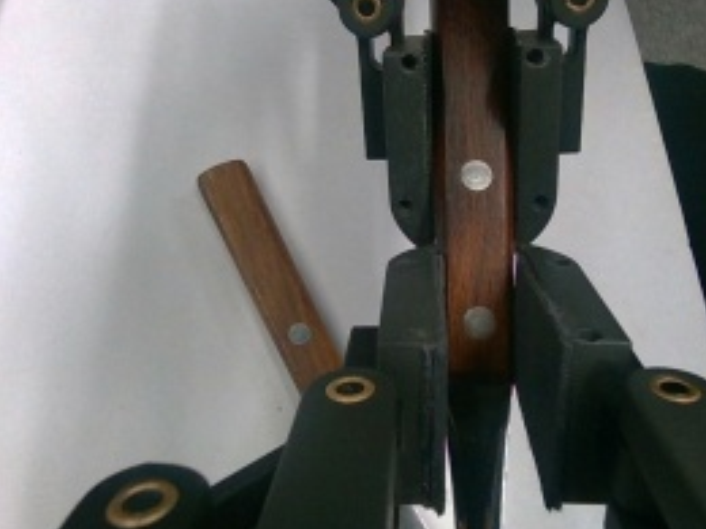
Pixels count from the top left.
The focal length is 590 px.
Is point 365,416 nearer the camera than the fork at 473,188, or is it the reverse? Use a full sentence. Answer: Depth-wise, of point 365,416 and the fork at 473,188, the nearer is point 365,416.
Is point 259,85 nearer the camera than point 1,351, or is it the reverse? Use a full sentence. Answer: Depth-wise, of point 259,85 and point 1,351, the nearer is point 1,351.
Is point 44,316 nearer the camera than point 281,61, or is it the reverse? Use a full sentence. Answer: Depth-wise, of point 44,316 and point 281,61, the nearer is point 44,316.
